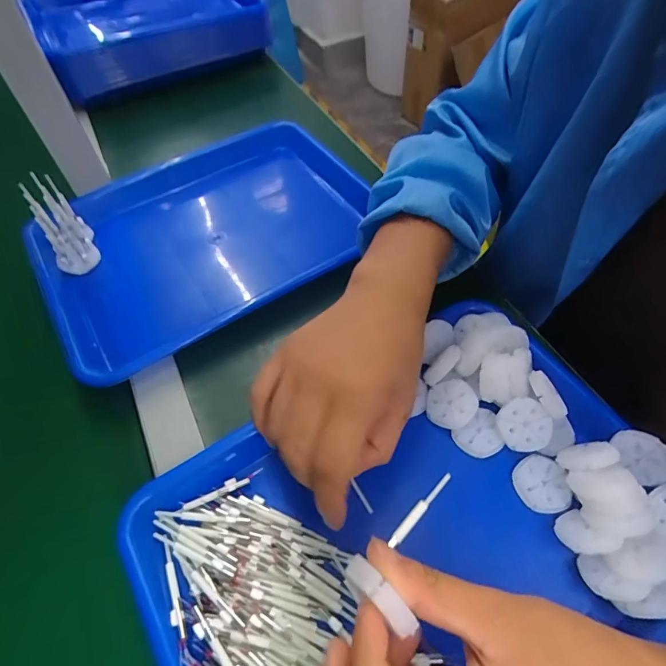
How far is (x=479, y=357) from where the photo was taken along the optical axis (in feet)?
1.083

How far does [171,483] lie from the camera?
304 millimetres

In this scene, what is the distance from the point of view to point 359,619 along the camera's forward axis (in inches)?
7.48

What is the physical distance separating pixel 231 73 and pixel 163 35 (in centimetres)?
10.0

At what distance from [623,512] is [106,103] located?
0.773 metres

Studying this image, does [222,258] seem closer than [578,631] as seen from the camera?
No

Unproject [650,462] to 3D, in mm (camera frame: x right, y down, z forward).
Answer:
(210, 86, 290)

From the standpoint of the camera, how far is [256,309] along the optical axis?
1.269 ft

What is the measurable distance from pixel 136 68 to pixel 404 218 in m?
0.542

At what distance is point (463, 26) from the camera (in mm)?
1531

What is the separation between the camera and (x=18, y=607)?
615 millimetres

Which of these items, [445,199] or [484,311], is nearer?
[445,199]

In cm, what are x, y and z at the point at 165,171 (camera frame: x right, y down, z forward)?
(-19.3, -18.6, 50.5)

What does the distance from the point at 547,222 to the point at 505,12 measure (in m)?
1.721

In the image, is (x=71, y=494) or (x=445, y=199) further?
(x=71, y=494)

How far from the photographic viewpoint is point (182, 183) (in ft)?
1.700

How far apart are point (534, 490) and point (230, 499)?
0.212m

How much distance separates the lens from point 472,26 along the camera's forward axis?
1.541 meters

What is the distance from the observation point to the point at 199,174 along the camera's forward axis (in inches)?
20.67

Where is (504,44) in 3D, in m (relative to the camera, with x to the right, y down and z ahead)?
(0.133, -0.223, 0.340)

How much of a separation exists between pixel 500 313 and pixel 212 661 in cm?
31.1

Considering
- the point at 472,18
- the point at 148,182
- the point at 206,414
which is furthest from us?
the point at 472,18

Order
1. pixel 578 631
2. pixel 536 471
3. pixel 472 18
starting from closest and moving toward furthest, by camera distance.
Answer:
pixel 578 631 → pixel 536 471 → pixel 472 18
